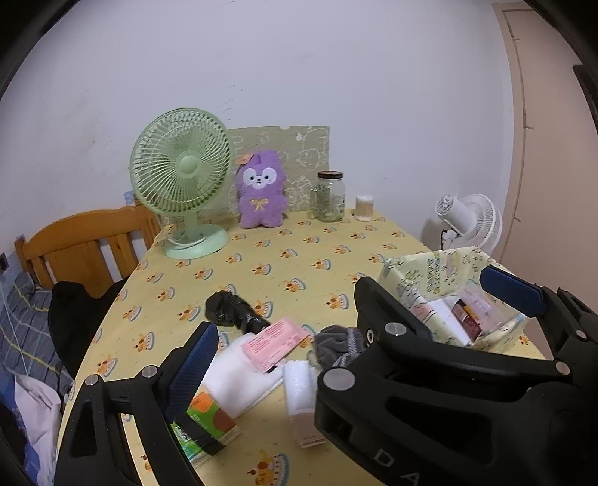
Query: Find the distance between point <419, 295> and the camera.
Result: 20.6 cm
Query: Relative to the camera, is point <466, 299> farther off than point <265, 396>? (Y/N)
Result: Y
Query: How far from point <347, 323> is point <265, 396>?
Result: 15.4 cm
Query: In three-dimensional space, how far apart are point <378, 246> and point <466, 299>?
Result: 27.6 cm
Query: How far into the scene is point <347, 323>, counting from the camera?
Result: 31.5 cm
